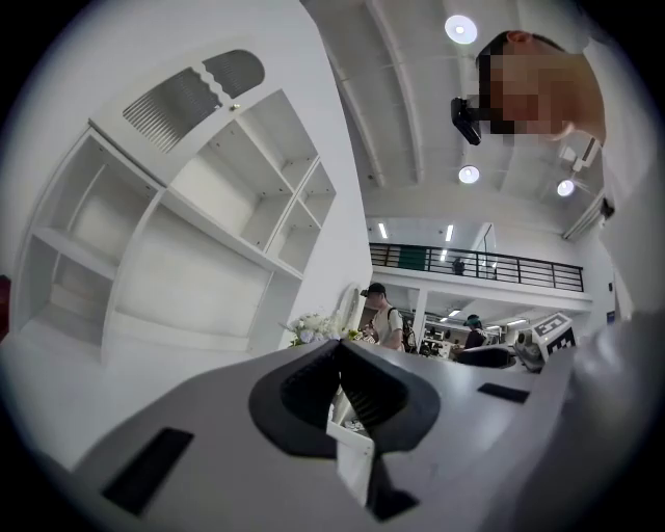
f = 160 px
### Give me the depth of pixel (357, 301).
2.15 m.

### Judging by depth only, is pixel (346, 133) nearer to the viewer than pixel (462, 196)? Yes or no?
Yes.

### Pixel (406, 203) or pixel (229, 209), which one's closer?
Pixel (229, 209).

